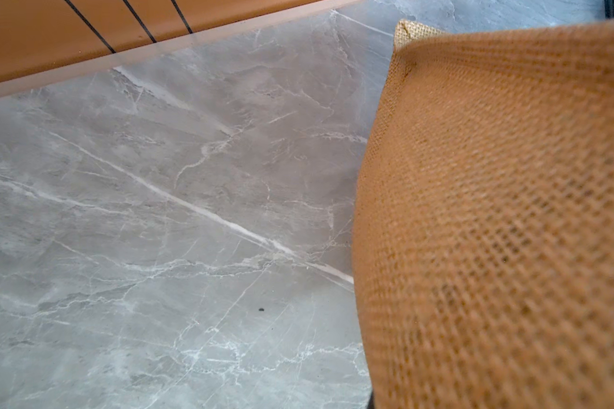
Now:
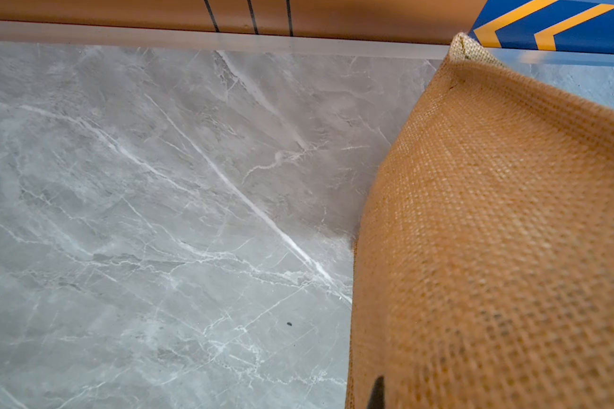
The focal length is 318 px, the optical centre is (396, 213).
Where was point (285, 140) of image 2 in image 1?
[208, 131]
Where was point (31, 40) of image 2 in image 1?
out of view
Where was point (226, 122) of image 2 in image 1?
[142, 133]
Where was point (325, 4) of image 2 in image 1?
out of view
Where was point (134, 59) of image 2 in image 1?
[30, 103]
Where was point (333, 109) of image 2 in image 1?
[249, 87]
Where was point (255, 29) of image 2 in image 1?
[150, 37]
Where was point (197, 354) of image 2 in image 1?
[173, 369]
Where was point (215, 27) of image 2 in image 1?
[109, 49]
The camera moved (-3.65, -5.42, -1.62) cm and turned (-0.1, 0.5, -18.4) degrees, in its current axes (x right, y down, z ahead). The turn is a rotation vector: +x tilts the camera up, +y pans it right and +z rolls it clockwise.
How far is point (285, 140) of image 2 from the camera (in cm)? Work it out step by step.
In image 1: (208, 131)
Lens distortion: small
Corrected for the turn = (208, 131) rotated by (0.1, -0.5, 18.4) degrees = (240, 74)
Disparity in y = 74 - 140 = -66 px
Pixels from centre = 74 - 213 = -139 px
Depth = (focal length · move down - pixels from centre · move ahead) / disparity = (318 · (-5.42) - (-139) · (-1.62)) / (-66) = (-1723.56 - 225.18) / (-66) = -1948.74 / (-66) = 29.5 cm
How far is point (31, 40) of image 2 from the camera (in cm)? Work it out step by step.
In image 1: out of view, so can't triangulate
Depth ≈ 26.6 cm
